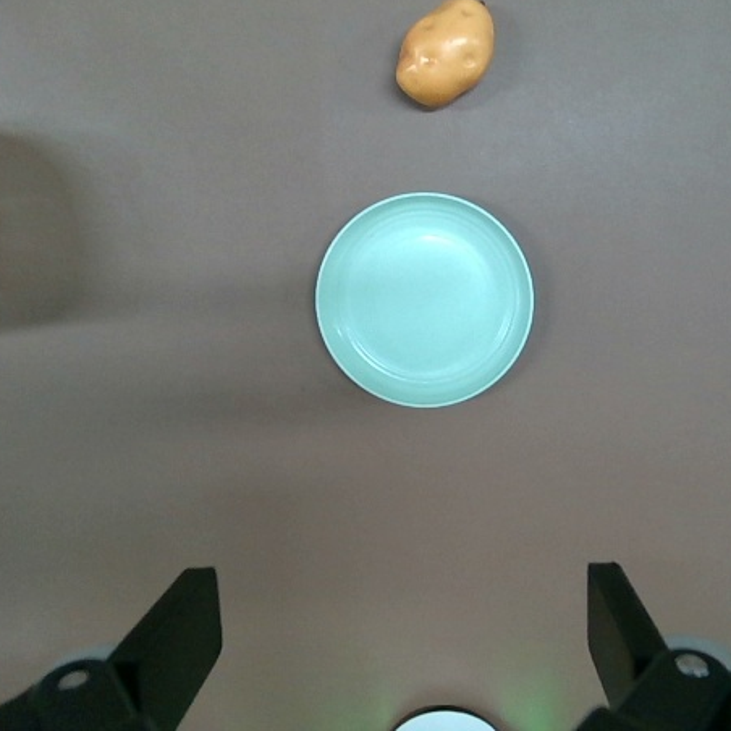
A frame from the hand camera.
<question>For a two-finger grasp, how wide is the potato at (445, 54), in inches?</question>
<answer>3.6 in</answer>
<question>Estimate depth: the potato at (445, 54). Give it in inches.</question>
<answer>19.3 in</answer>
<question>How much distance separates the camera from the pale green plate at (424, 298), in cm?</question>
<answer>57.1 cm</answer>
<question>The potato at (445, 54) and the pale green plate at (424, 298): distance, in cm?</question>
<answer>20.5 cm</answer>
